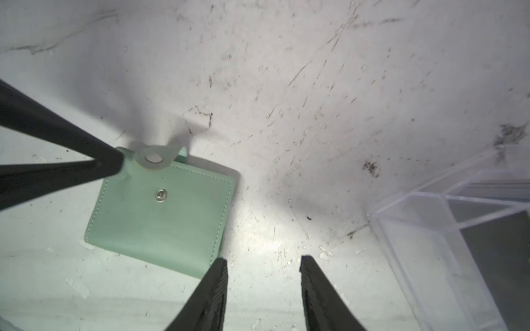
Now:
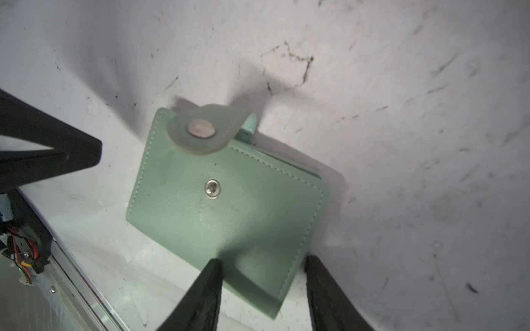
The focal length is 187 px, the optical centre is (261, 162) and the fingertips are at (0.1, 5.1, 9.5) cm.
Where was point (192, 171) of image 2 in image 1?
[145, 186]
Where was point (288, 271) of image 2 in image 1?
[216, 238]
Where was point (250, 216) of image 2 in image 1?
[188, 207]
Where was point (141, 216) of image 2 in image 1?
[100, 230]
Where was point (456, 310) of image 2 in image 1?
[306, 233]
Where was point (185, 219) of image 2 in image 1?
[140, 221]
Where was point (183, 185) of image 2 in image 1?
[138, 197]
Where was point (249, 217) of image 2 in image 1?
[187, 208]
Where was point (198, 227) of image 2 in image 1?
[150, 223]
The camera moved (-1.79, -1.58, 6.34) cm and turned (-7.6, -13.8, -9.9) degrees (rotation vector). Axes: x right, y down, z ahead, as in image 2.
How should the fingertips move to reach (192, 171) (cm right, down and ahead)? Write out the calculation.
In image 1: (145, 186)
Lens distortion: small, but non-square pixels can throw off triangulation
Depth by eye ≈ 9.9 cm
Right of the camera = (x - centre x) * depth / focal length = (192 - 261) * 9.9 / 187 = -3.7 cm
Down from the camera = (y - centre y) * depth / focal length = (171 - 162) * 9.9 / 187 = 0.5 cm
From the fingertips = (right, down, depth) - fingertips = (-3.7, 0.5, 9.9) - (0.1, 5.1, 9.5) = (-3.8, -4.6, 0.4) cm
Between the fingers? no
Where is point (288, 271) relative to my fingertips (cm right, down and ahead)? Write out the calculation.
In image 1: (216, 238)
Lens distortion: small
Corrected for the turn = (216, 238) rotated by (7.6, 13.8, 9.9) degrees = (253, 204)
Disparity in y = 204 - 271 = -67 px
Pixels from centre = 204 - 162 = 42 px
Depth = (focal length * move down - pixels from centre * move ahead) / disparity = (187 * (-1.58) - 42 * 6.34) / (-67) = (-295.46 - 266.28) / (-67) = -561.74 / (-67) = 8.4 cm
Right of the camera ≈ 1.2 cm
Down from the camera ≈ 4.6 cm
From the fingertips = (right, down, depth) - fingertips = (1.2, 4.6, 8.4) - (0.1, 5.1, 9.5) = (1.1, -0.5, -1.1) cm
Between the fingers? yes
